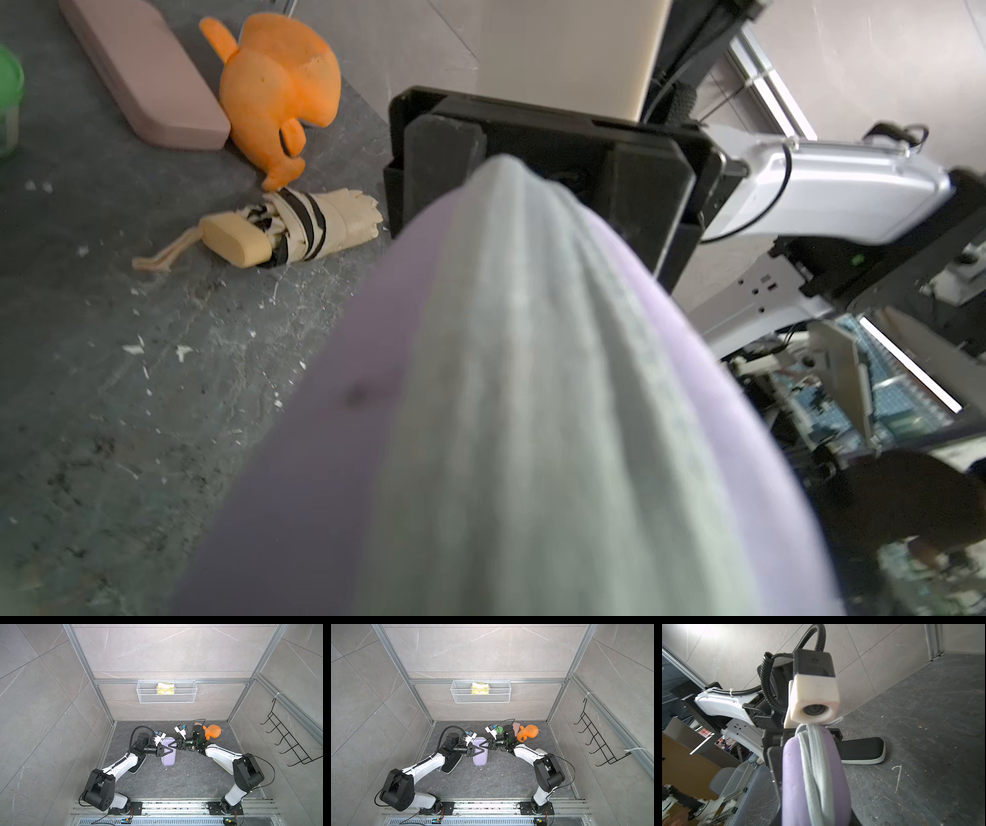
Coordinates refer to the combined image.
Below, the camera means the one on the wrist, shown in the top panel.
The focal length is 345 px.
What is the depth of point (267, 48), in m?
0.380
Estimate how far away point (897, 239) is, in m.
0.263
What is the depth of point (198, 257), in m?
0.289
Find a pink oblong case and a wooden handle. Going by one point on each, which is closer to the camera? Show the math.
Pink oblong case: at (143, 75), depth: about 30.5 cm
Wooden handle: at (236, 241), depth: about 27.6 cm
Compare the depths: 27.6 < 30.5
Closer to the camera: wooden handle
